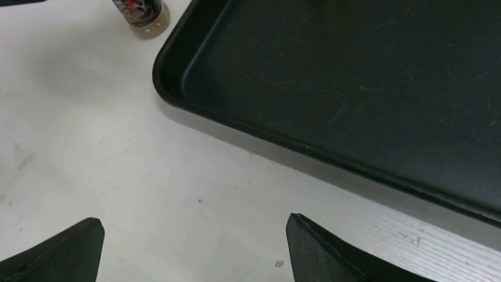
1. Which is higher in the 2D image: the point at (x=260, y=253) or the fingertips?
the fingertips
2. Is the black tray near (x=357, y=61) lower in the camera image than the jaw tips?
no
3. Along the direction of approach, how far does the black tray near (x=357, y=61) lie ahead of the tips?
14.4 cm
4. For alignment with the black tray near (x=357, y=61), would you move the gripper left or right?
right
